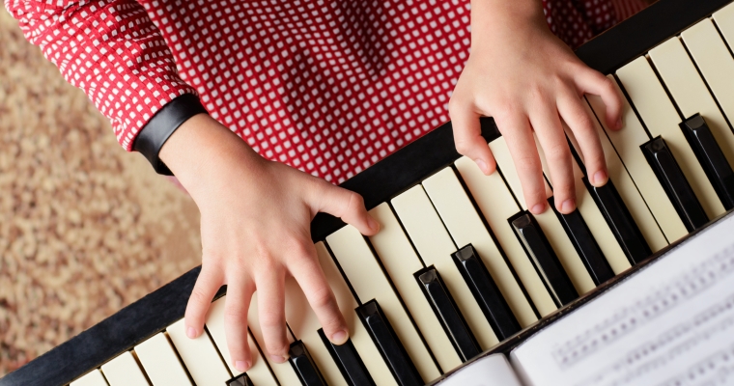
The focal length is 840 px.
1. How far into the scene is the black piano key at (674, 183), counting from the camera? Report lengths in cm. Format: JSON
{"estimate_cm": 53.5}
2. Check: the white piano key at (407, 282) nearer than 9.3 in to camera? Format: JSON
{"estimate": false}
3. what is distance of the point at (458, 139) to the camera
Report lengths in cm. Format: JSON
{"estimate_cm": 54.0}
